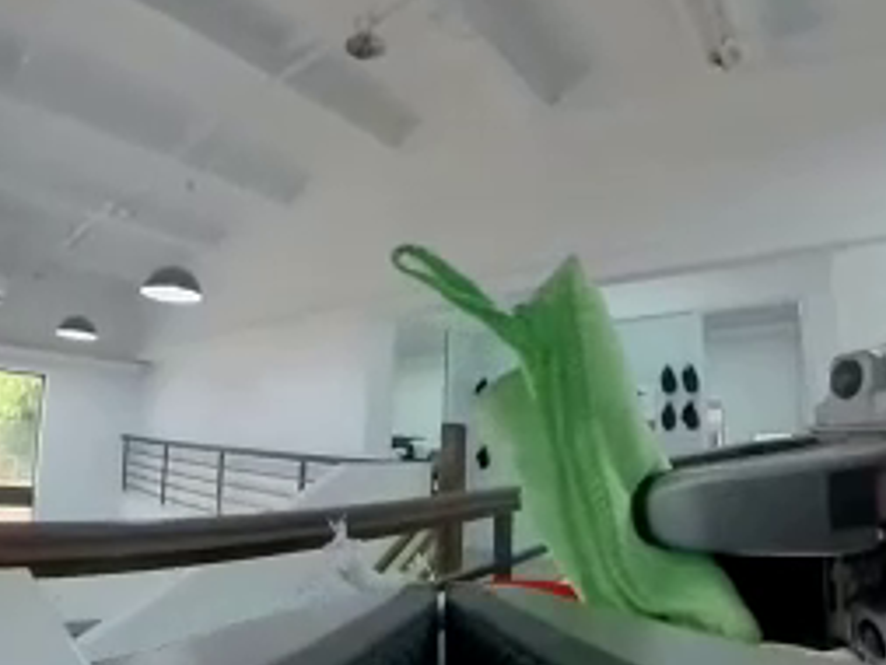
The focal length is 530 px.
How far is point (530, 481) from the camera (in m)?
0.169
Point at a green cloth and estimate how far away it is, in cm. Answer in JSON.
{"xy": [569, 428], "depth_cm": 16.1}
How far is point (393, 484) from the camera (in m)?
3.554
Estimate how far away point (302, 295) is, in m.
4.685
